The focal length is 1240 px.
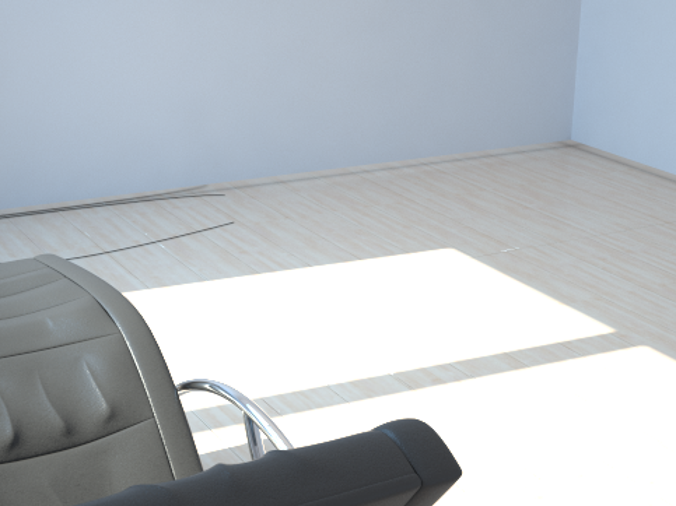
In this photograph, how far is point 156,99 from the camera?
260 inches

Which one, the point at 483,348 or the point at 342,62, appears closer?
the point at 483,348

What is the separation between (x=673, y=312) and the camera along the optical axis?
5.20m

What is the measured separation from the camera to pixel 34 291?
3375 millimetres

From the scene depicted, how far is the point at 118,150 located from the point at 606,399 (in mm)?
3221

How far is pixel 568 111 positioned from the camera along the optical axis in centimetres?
797

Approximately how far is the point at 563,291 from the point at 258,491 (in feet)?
12.3

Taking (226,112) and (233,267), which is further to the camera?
(226,112)

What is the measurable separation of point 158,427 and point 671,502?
1611 millimetres

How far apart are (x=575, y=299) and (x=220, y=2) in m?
2.58

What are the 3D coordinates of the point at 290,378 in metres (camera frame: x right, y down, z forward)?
(-0.17, 0.46, 4.54)

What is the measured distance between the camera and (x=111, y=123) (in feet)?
21.4

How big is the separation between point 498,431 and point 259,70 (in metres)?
3.29

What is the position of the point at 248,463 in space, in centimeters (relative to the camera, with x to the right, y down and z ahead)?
(-14, 33, 194)

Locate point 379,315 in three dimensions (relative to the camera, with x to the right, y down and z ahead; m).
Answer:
(0.18, 0.26, 5.14)

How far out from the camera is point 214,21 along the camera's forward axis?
21.8 feet

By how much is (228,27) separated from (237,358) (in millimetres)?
2545

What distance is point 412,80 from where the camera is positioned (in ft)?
24.1

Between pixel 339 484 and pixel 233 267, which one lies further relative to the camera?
pixel 233 267

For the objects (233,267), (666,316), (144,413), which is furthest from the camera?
(233,267)

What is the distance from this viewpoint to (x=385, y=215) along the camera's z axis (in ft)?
21.3

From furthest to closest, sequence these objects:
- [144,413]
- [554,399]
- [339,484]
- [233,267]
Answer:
[233,267]
[554,399]
[144,413]
[339,484]

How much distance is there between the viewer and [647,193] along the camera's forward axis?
22.9 ft
